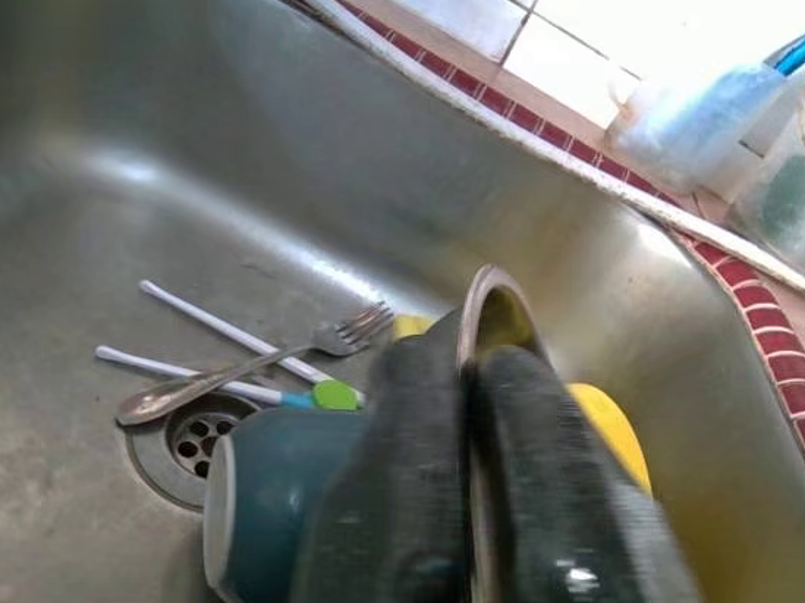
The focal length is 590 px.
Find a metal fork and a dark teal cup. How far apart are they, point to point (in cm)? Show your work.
Metal fork: at (250, 370), depth ~ 31.5 cm
Dark teal cup: at (263, 505), depth ~ 19.9 cm
Difference across the image ~ 5.2 cm
Depth difference = 31.5 - 19.9 = 11.6 cm
Total distance = sqrt(difference across the image**2 + depth difference**2) = sqrt(5.2**2 + 11.6**2) = 12.7 cm
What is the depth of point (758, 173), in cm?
31.8
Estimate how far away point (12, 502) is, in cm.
22.5
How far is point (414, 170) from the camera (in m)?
0.341
